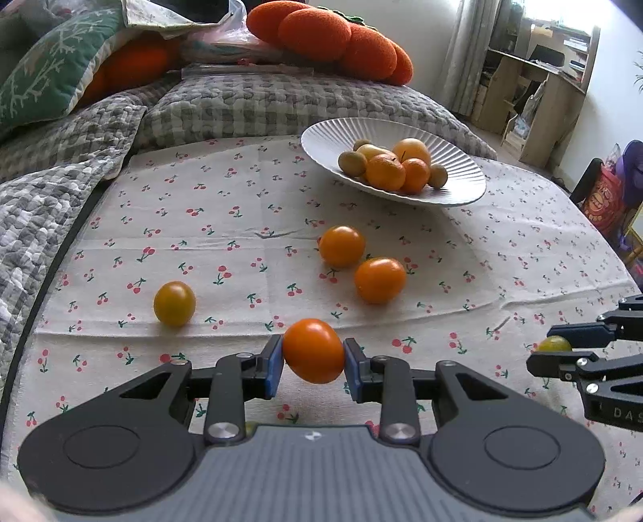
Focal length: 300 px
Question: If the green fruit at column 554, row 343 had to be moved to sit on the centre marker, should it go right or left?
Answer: left

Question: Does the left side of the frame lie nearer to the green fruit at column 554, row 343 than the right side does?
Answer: no

